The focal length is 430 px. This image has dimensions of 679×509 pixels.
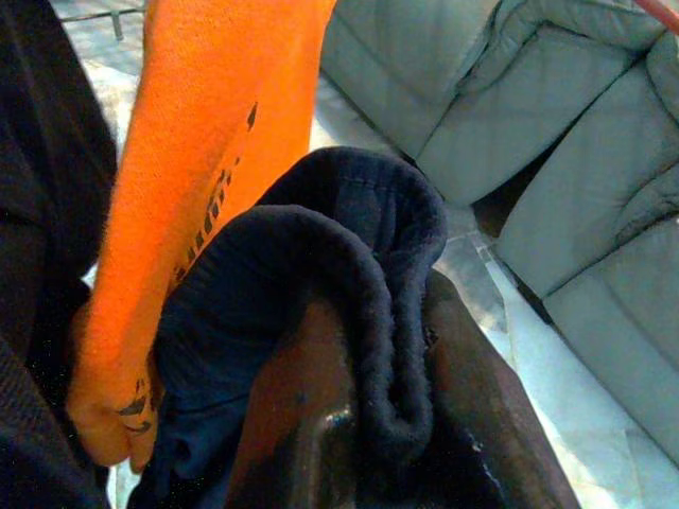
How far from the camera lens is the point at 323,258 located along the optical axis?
7.8cm

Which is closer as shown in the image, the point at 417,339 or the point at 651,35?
the point at 417,339

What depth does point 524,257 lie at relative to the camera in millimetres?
925

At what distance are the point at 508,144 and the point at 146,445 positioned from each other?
0.86 m

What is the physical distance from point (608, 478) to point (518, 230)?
20.42 inches

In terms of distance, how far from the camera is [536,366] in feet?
3.02

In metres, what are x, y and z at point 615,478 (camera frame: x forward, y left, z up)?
(0.843, -0.537, -0.439)

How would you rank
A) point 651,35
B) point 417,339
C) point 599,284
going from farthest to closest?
point 599,284 > point 651,35 > point 417,339

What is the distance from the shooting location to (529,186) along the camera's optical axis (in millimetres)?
857

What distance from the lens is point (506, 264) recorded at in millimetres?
1038

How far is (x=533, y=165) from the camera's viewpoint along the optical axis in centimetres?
85.5

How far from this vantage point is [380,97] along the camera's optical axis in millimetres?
991

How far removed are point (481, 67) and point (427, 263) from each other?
0.83 m

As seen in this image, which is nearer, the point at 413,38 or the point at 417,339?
the point at 417,339

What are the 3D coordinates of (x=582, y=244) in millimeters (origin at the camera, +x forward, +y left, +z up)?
(815, -458, 23)

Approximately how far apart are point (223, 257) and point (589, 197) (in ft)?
2.77

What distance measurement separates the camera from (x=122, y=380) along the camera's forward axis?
0.352 feet

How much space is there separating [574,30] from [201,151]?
762 mm

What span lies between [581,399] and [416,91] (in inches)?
29.21

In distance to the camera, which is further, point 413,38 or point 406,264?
point 413,38

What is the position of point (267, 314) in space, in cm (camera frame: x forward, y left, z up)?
(9.8, 1.7, -1.3)

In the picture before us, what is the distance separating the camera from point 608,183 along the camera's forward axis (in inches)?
29.37

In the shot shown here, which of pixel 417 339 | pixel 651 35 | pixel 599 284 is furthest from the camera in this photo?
pixel 599 284
